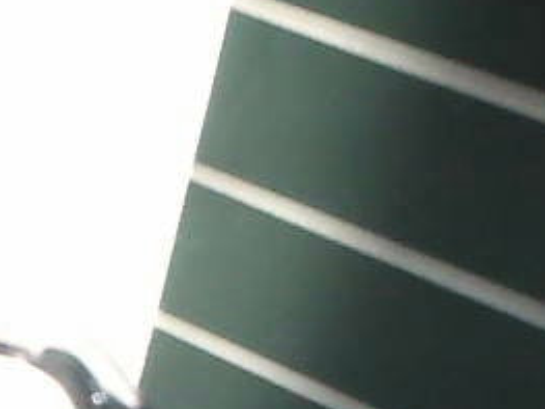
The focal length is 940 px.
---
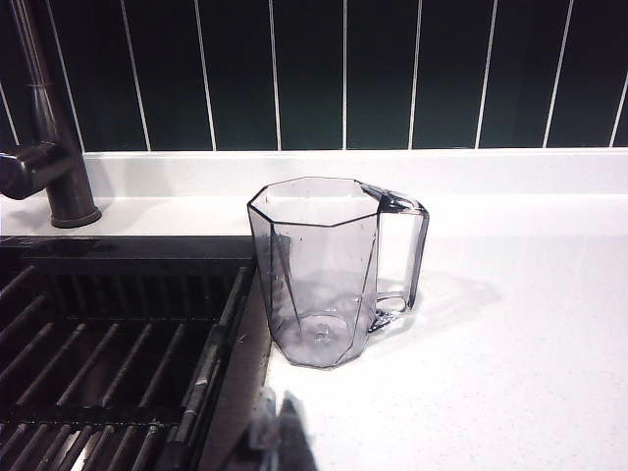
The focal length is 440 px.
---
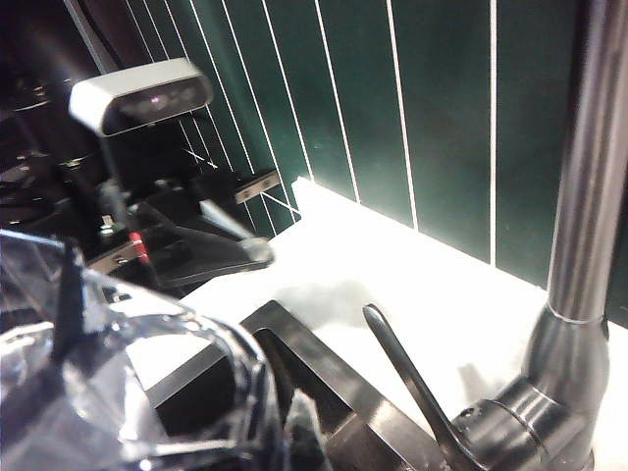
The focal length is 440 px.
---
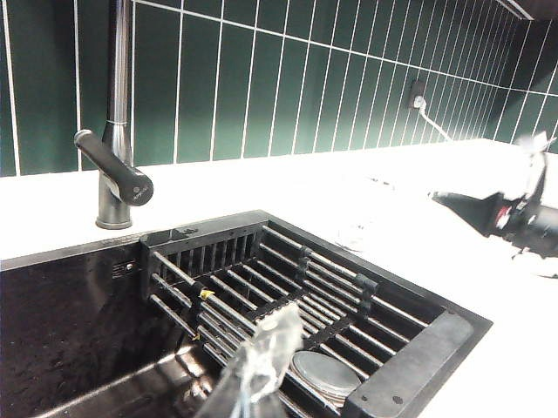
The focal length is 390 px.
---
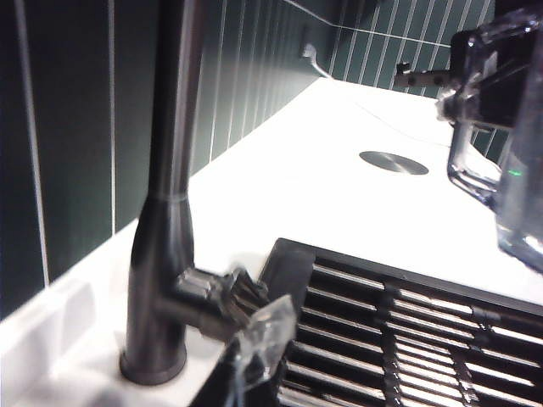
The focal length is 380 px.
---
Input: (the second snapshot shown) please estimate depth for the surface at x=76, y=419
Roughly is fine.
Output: It's 32 centimeters away.
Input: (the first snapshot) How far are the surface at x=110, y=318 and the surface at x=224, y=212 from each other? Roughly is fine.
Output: Close to 8 centimeters.
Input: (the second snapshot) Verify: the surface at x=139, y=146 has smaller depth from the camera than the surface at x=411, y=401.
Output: No.
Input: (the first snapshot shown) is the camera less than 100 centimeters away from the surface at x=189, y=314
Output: Yes.
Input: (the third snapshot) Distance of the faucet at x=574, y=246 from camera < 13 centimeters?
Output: No.
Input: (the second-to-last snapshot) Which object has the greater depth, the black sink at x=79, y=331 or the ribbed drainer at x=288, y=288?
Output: I think the ribbed drainer.
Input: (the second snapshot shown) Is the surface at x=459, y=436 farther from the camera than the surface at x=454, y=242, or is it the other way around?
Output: My answer is the surface at x=454, y=242.
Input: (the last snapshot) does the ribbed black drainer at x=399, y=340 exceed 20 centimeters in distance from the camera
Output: Yes.
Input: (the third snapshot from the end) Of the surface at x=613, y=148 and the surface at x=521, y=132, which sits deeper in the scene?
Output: The surface at x=521, y=132, it's more distant.
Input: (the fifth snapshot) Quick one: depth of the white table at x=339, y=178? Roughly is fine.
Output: 76 centimeters from the camera.
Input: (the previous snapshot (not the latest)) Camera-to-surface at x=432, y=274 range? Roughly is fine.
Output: Depth: 56 centimeters.
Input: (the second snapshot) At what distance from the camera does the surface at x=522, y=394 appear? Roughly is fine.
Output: 25 centimeters.
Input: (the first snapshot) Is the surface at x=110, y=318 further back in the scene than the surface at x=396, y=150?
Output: Yes.
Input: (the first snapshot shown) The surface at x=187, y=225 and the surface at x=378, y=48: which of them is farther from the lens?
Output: the surface at x=187, y=225
